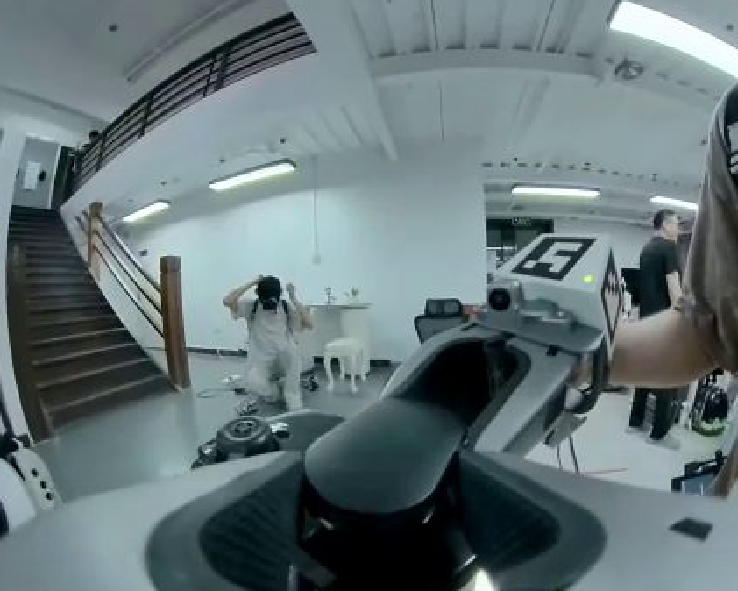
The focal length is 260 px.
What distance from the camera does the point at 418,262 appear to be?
113.60 inches

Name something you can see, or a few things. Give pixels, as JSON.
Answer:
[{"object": "mezzanine railing", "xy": [195, 76]}]

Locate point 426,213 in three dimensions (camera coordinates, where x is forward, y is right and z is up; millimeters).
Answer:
(2855, 634, 923)

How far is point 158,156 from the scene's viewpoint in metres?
2.571

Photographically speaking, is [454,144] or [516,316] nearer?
[516,316]

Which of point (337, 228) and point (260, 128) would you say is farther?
point (337, 228)

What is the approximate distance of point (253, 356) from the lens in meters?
1.877

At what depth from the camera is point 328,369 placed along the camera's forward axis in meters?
2.200

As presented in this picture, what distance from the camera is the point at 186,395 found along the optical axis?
204.2 centimetres

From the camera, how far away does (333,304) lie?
273.4cm

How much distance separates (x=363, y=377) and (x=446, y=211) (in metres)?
1.990

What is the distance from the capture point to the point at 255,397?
2.043m

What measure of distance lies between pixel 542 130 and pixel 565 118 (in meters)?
0.306

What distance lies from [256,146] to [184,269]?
7.390 feet

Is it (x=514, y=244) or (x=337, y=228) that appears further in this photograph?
(x=514, y=244)

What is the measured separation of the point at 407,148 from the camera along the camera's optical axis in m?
2.884

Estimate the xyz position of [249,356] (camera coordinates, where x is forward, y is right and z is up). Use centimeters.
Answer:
(189.8, -92.1, -45.8)

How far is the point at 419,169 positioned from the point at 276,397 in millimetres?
2755
